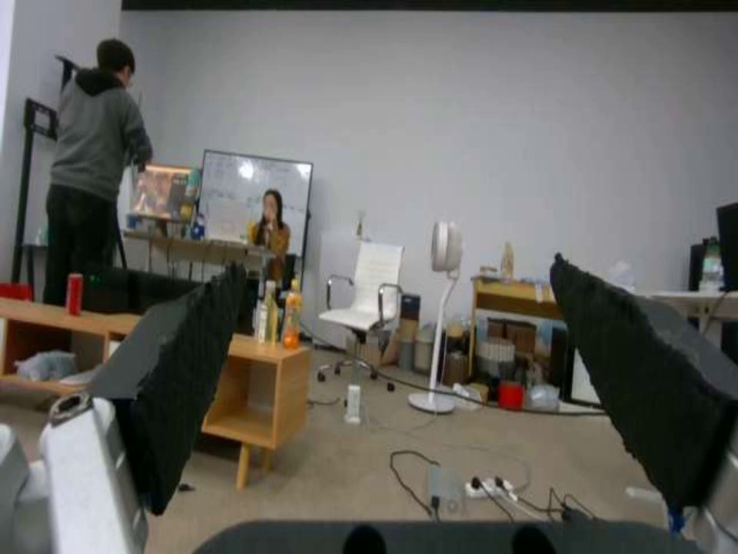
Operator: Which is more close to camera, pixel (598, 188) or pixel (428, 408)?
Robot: pixel (428, 408)
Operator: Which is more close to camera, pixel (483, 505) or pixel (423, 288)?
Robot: pixel (483, 505)
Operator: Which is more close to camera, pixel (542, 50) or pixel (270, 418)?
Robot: pixel (270, 418)
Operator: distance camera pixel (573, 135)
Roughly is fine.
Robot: approximately 401 cm
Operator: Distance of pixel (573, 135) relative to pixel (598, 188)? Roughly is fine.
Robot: approximately 49 cm
